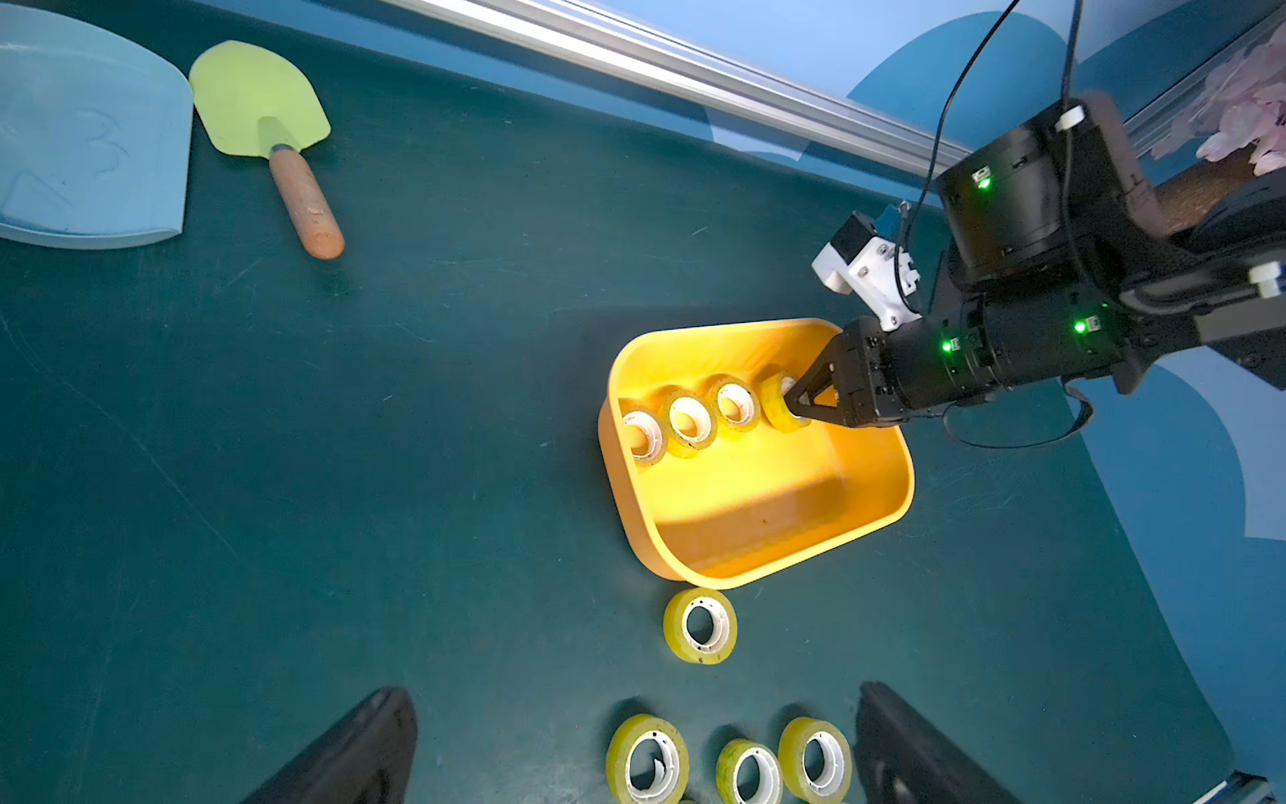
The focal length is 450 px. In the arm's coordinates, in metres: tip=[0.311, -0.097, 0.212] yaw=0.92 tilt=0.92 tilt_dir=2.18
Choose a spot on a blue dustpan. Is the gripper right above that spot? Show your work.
Blue dustpan: pixel (104, 165)
Where the gripper would land: (512, 646)
Offset right in the picture ≈ -0.257 m
Offset up in the picture ≈ 0.247 m
Picture right, in the arm's axes = (cos(yaw), sin(yaw)) = (cos(0.92), sin(0.92)) = (0.606, 0.796)
Picture up, in the arm's axes = (-sin(yaw), cos(yaw)) = (-0.796, 0.606)
Move = offset right × picture right + offset up × picture up = -0.257 × (0.606, 0.796) + 0.247 × (-0.796, 0.606) = (-0.352, -0.055) m
New position = tip + move = (0.311, -0.097) + (-0.352, -0.055) = (-0.041, -0.152) m
Length of the move = √((-0.352)² + (-0.055)²) = 0.356 m
Lined up (within 0.02 m)? 0.356 ≥ 0.02, so no
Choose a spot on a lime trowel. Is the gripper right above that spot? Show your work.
Lime trowel: pixel (256, 102)
Where the gripper would land: (512, 646)
Offset right in the picture ≈ -0.203 m
Offset up in the picture ≈ 0.323 m
Picture right, in the arm's axes = (cos(yaw), sin(yaw)) = (cos(0.92), sin(0.92)) = (0.606, 0.796)
Picture up, in the arm's axes = (-sin(yaw), cos(yaw)) = (-0.796, 0.606)
Move = offset right × picture right + offset up × picture up = -0.203 × (0.606, 0.796) + 0.323 × (-0.796, 0.606) = (-0.380, 0.034) m
New position = tip + move = (0.311, -0.097) + (-0.380, 0.034) = (-0.069, -0.063) m
Length of the move = √((-0.380)² + 0.034²) = 0.382 m
Lined up (within 0.02 m)? 0.382 ≥ 0.02, so no
